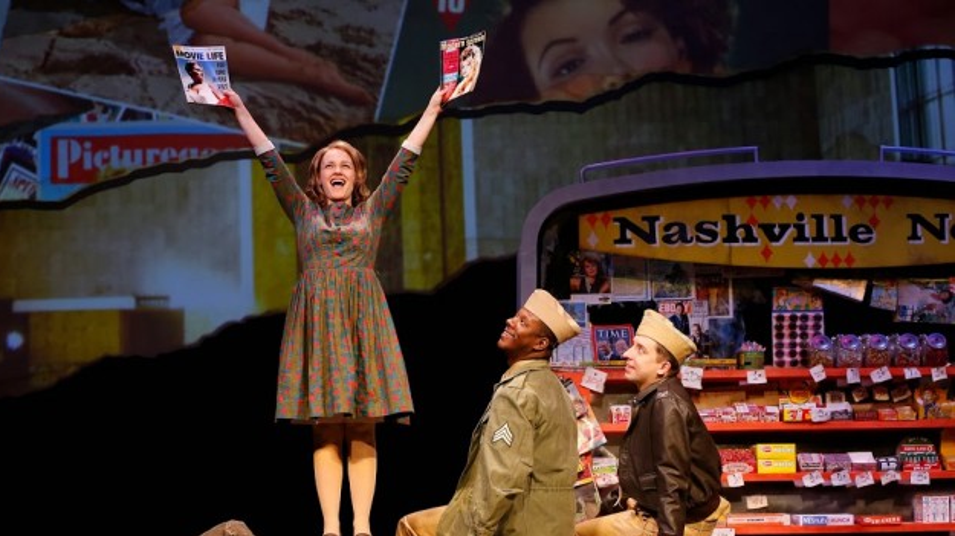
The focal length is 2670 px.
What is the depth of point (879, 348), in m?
13.272
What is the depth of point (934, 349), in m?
13.366
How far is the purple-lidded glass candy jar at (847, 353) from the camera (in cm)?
1324.3
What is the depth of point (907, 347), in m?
13.351
